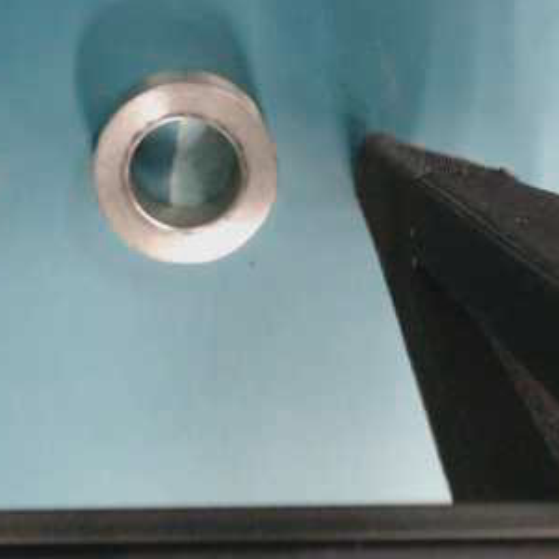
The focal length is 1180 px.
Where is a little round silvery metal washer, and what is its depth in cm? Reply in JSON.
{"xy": [199, 104], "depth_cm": 15.7}
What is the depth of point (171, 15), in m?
0.159
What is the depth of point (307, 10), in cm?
16.0
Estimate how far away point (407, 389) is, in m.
0.171
